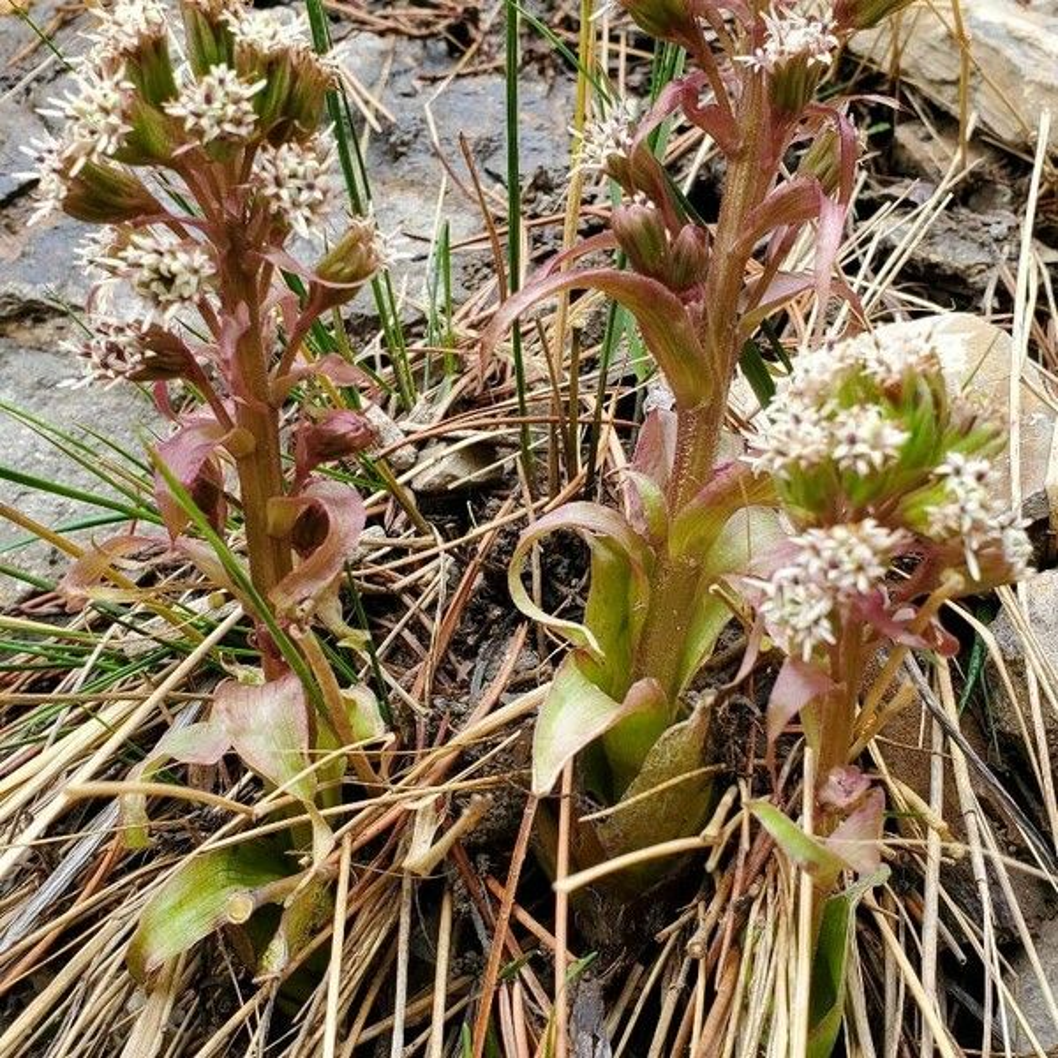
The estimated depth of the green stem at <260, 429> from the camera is 35.6 cm.
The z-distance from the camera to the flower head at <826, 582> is 30.2 cm.
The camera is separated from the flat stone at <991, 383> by 46.0 cm.
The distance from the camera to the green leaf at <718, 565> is 37.1 cm.
